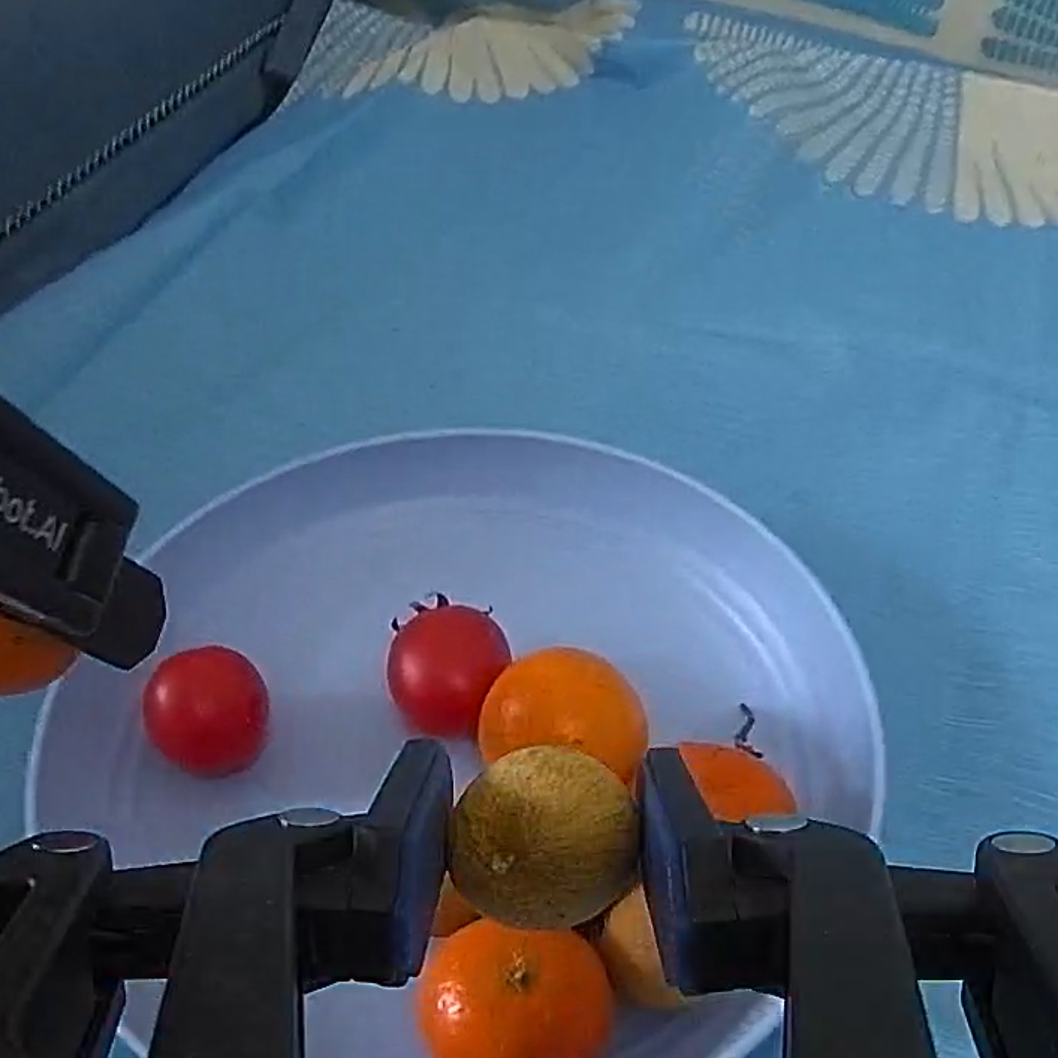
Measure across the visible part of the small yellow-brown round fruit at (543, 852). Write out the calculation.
Actual size ≈ 2.2 cm
Edges: (543, 745), (543, 928)
Size in pixels = 928 - 745 = 183 px
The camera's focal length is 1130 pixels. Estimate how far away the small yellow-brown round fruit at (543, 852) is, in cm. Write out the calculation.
Depth = focal length × actual size / size in pixels = 1130 × 2.2 / 183 = 13.6 cm
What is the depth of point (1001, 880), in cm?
8.4
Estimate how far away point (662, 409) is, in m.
0.350
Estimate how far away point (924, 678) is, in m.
0.275
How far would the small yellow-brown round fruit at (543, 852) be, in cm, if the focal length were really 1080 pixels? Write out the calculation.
Depth = focal length × actual size / size in pixels = 1080 × 2.2 / 183 = 13.0 cm
